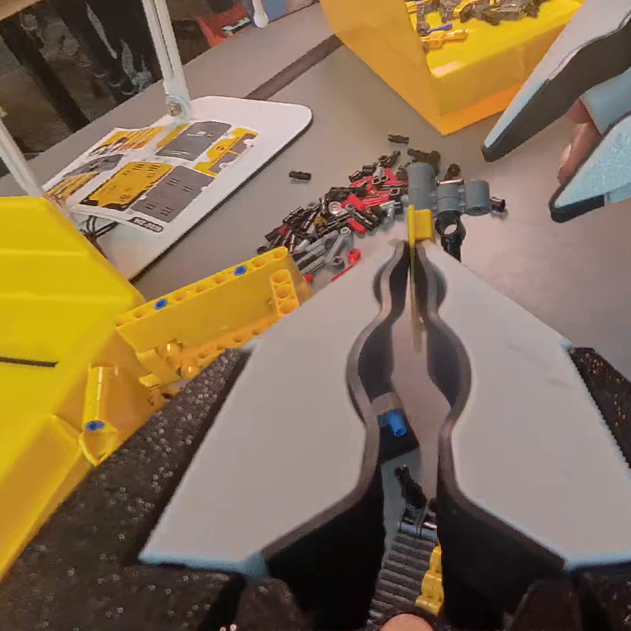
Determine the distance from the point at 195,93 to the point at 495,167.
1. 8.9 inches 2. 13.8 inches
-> 2. 13.8 inches
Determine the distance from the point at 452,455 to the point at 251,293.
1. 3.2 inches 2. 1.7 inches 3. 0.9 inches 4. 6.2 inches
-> 4. 6.2 inches
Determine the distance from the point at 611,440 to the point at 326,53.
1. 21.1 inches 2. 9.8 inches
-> 1. 21.1 inches
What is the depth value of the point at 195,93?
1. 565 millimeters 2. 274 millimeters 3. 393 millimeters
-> 1. 565 millimeters
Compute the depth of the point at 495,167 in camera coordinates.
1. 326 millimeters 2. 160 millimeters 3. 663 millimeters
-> 1. 326 millimeters
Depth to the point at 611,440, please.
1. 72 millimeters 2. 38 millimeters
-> 1. 72 millimeters
